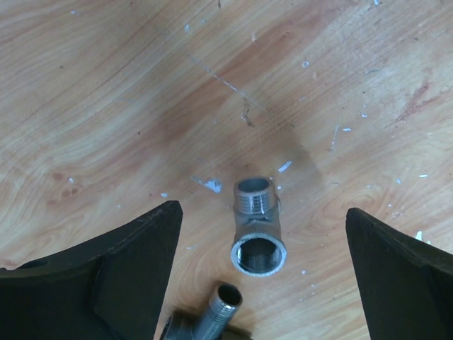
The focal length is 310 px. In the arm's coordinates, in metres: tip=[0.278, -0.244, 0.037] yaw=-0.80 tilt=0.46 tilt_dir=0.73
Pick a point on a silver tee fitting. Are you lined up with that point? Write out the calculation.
Silver tee fitting: pixel (257, 254)
Spot straight below the gripper: (263, 211)
Error right in the picture ≈ -0.003 m
Error up in the picture ≈ -0.020 m
Picture right, in the arm's axes = (cos(yaw), sin(yaw)) = (cos(-0.80), sin(-0.80)) = (0.697, -0.717)
Picture up, in the arm's axes = (-sin(yaw), cos(yaw)) = (0.717, 0.697)
Move = error right × picture right + error up × picture up = -0.003 × (0.697, -0.717) + (-0.020) × (0.717, 0.697) = (-0.016, -0.012) m
Goal = tip + move = (0.278, -0.244) + (-0.016, -0.012) = (0.262, -0.256) m
Distance to move = √((-0.016)² + (-0.012)²) = 0.02000 m
Lined up (within 0.02 m)? 0.02000 ≥ 0.02, so no
